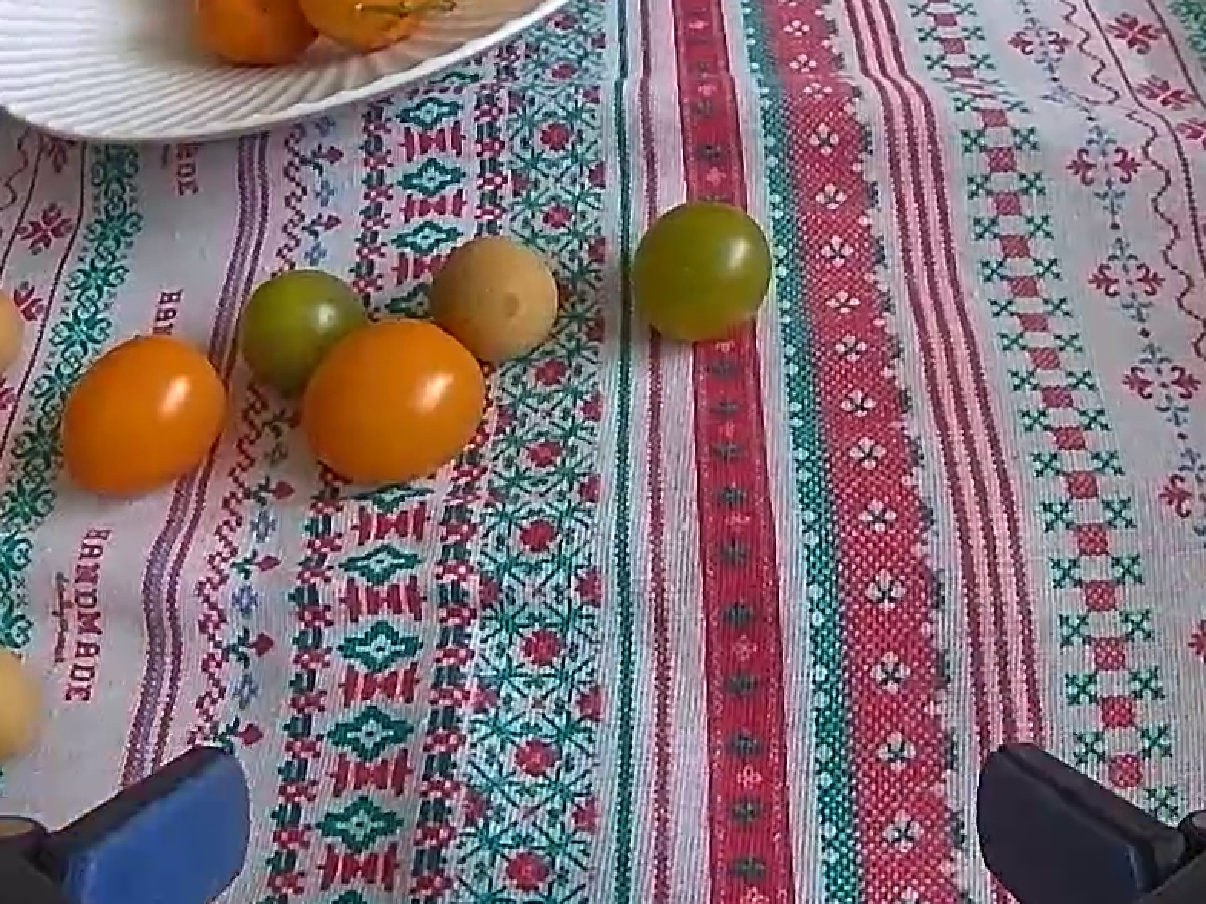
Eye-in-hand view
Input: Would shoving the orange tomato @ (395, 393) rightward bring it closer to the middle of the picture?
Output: yes
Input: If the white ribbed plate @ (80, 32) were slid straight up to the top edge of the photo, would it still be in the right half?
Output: no
